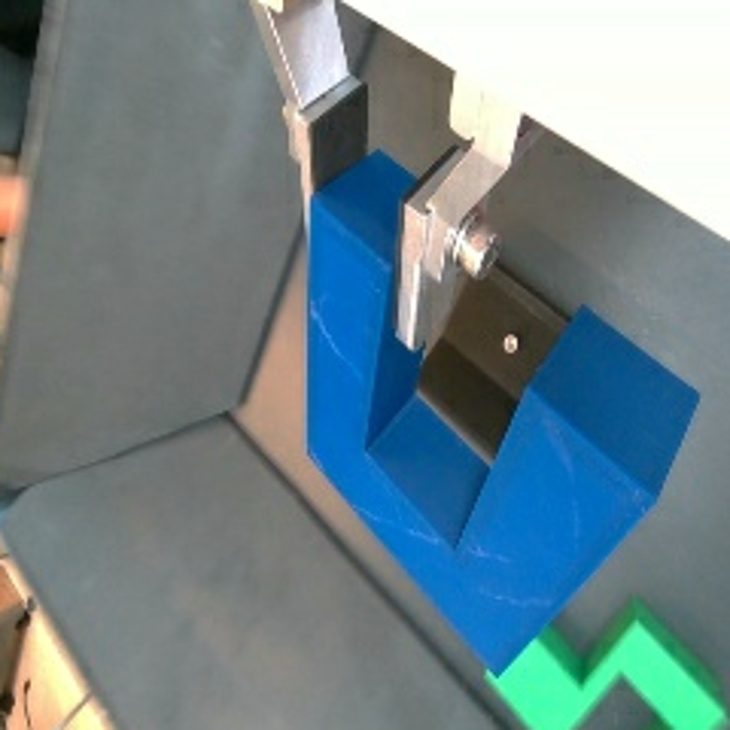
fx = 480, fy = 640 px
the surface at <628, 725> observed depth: 34.4 centimeters
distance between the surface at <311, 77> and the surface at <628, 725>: 39.3 centimeters
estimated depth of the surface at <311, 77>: 12.2 centimeters
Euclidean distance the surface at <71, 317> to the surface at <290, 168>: 21.2 centimeters
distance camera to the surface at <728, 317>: 30.0 centimeters
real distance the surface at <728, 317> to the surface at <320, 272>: 28.7 centimeters
